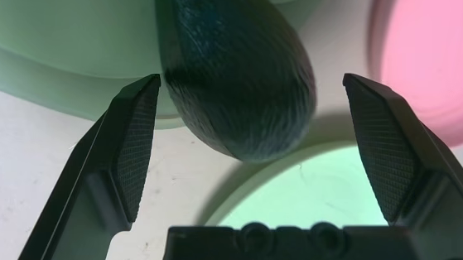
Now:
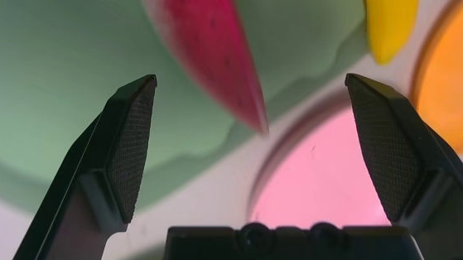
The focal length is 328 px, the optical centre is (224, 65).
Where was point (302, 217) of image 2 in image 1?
[448, 51]
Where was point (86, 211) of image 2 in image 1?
on the gripper
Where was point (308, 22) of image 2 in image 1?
out of view
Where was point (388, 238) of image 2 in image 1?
on the gripper
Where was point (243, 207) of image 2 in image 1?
[372, 55]
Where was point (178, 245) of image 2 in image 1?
on the gripper
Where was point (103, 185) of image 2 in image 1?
on the gripper
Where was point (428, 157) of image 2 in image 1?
on the gripper
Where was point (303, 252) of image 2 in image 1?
on the gripper
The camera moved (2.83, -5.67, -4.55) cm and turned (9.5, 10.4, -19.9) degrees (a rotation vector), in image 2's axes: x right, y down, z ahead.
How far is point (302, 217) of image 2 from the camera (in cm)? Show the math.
In image 1: (448, 51)
Lens distortion: small
With the camera's turn undone = (448, 51) rotated by (-9.5, -10.4, 19.9) degrees = (358, 165)
Parallax in x = 358 - 302 = 56 px
Pixels from centre = 358 - 224 = 134 px
Depth = (focal length * move right - pixels from centre * move ahead) / parallax = (328 * 2.83 - 134 * (-4.55)) / 56 = (928.24 - (-609.7)) / 56 = 1537.94 / 56 = 27.5 cm
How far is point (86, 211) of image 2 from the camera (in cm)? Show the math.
In image 1: it moves with the camera, so can't triangulate
Estimated depth ≈ 7.6 cm
